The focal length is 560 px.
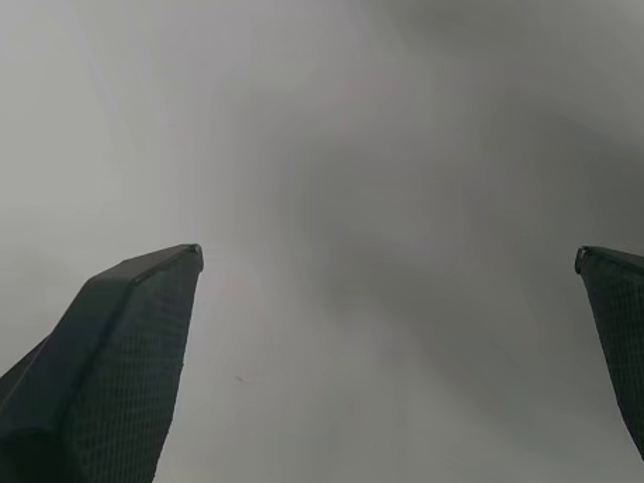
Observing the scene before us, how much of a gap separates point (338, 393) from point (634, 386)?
0.08 m

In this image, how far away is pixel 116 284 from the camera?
7.4 centimetres

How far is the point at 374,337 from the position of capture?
0.15 metres

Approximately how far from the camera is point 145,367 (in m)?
0.07

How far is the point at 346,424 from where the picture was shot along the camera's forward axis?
0.14 metres

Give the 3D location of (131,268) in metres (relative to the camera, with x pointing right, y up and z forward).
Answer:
(-0.028, -0.004, 0.082)

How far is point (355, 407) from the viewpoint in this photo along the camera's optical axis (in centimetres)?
14.6

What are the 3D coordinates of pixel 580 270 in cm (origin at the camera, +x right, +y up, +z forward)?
(4.8, -0.5, 10.2)

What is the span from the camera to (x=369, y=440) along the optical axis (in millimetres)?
142

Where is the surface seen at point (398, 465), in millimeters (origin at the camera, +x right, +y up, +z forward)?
(19, -55, 138)

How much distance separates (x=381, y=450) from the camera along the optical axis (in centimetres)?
14.0

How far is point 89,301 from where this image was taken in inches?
2.80

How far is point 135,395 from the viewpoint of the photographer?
72 mm
